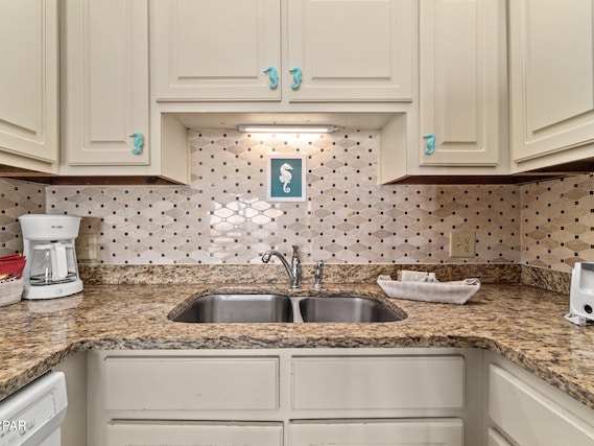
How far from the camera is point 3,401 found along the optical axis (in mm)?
577

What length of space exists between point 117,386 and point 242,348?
355mm

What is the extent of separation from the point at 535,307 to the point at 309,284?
0.83m

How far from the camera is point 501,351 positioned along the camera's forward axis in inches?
31.1

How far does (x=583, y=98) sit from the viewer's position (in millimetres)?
917

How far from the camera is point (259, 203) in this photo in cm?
149

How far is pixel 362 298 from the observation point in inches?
53.8

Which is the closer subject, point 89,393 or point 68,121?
point 89,393

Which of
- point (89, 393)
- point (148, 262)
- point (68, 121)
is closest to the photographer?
point (89, 393)

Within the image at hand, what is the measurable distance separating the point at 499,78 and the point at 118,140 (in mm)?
1420

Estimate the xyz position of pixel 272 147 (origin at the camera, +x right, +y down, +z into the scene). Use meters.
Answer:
(-0.12, -0.35, 1.49)

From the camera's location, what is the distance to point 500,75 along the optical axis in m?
1.20

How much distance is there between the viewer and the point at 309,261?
1.49 metres

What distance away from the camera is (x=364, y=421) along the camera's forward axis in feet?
2.86

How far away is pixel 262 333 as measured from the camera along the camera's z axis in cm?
86

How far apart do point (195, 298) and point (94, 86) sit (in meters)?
0.89

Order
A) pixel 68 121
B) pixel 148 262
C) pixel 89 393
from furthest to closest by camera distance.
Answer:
1. pixel 148 262
2. pixel 68 121
3. pixel 89 393

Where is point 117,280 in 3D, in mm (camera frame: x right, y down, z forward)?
(-834, 266, 1441)

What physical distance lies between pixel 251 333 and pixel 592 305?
0.94 meters

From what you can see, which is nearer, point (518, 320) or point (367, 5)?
point (518, 320)

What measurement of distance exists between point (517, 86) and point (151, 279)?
5.45 ft

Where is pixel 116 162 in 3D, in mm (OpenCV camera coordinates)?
(-668, -223, 1147)

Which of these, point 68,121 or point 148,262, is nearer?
point 68,121
